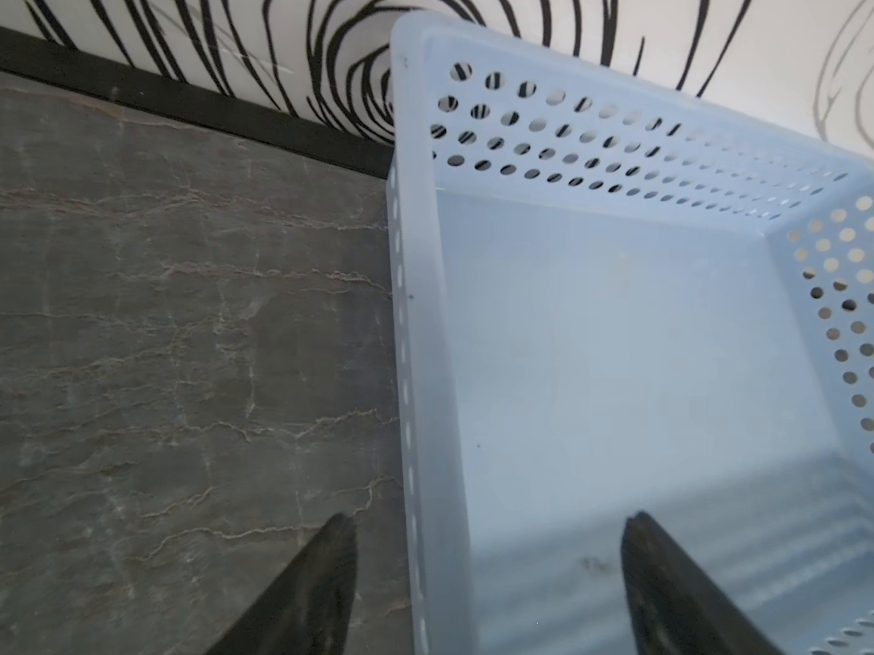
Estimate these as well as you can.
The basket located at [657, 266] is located 8 inches from the end effector's fingertips.
